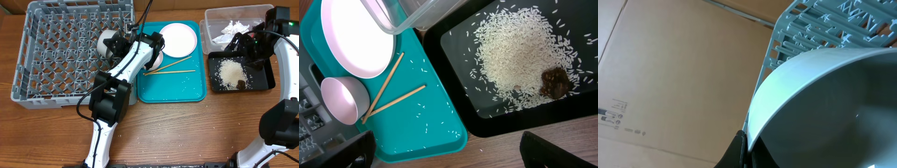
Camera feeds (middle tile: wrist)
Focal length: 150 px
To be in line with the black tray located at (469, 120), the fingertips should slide 4.0 cm to the right.
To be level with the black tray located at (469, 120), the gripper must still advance 15.1 cm.
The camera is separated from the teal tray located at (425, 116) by 31.9 cm.
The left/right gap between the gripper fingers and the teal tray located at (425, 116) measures 4.7 cm to the left.
